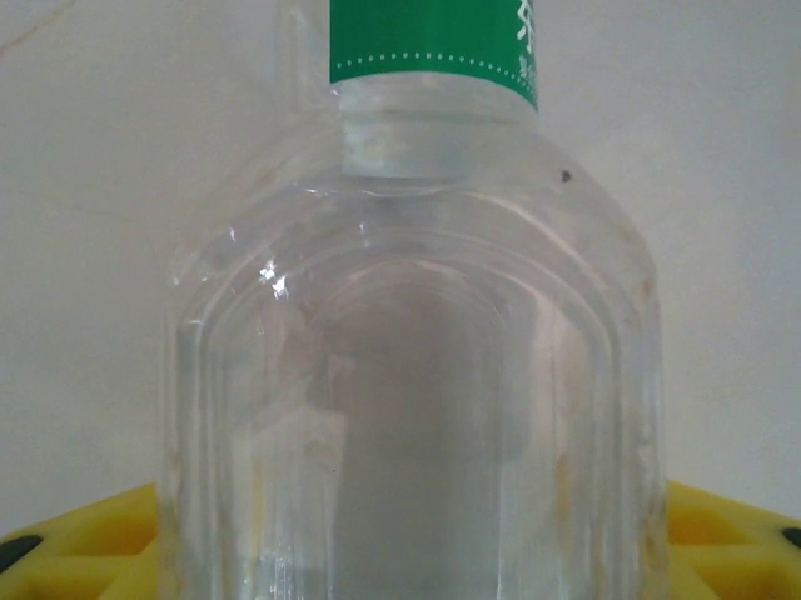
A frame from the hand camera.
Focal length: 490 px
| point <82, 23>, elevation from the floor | 0 millimetres. |
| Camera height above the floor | 106 millimetres. |
